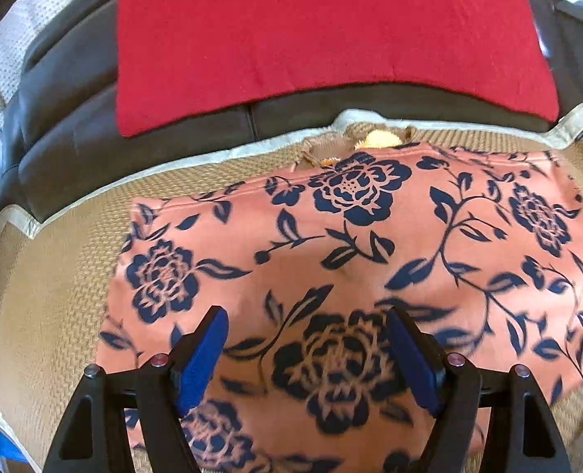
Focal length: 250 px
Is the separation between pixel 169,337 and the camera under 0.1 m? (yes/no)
No
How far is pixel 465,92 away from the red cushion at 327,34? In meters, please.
Just about 0.237 m.
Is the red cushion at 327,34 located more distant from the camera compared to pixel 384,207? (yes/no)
Yes
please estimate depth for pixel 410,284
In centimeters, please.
About 13.0 cm from the camera.
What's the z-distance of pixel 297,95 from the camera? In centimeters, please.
32.5 cm from the camera.
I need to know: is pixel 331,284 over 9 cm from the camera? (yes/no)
Yes
